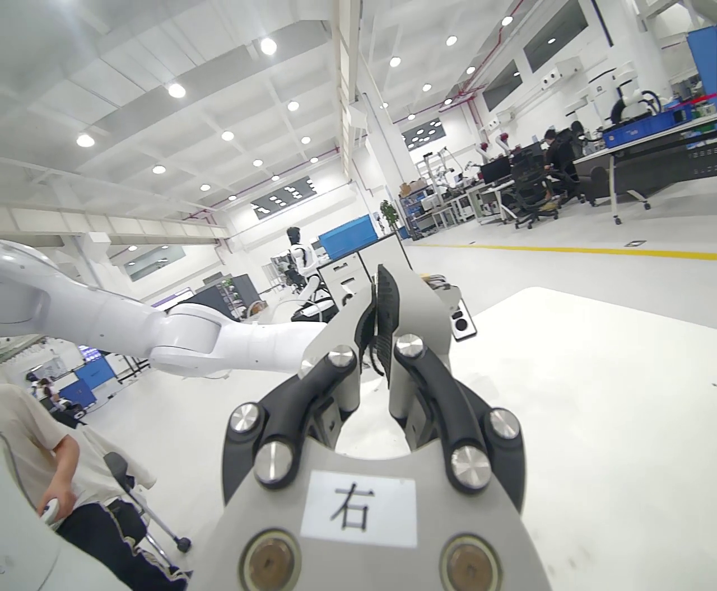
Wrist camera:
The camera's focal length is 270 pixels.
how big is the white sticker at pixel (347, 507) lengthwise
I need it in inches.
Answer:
1.0 inches
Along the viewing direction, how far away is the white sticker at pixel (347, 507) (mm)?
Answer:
57 millimeters
